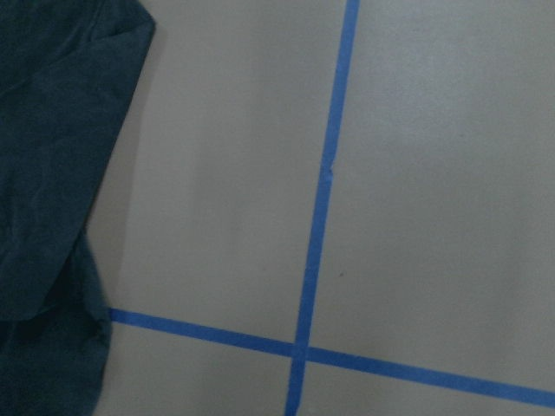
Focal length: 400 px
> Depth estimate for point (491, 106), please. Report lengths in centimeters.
I'd estimate 28.4 centimeters.
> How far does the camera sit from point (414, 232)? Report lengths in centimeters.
Maybe 27.9 centimeters.
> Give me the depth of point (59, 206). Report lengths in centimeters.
It's roughly 30.8 centimeters from the lens.
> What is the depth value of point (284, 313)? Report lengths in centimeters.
28.3 centimeters, roughly.
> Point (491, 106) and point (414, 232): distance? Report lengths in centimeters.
approx 10.6 centimeters
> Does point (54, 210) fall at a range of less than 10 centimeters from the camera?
No.
